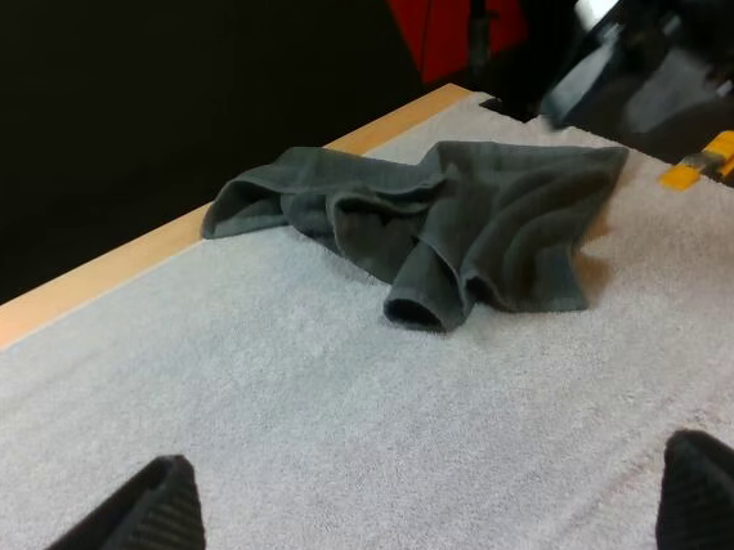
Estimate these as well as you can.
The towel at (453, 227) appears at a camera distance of 59.5 cm.
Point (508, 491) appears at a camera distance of 44.8 cm.
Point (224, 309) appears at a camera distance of 61.3 cm.
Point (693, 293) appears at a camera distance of 56.2 cm.
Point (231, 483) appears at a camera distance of 47.9 cm.
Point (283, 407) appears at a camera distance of 52.4 cm.
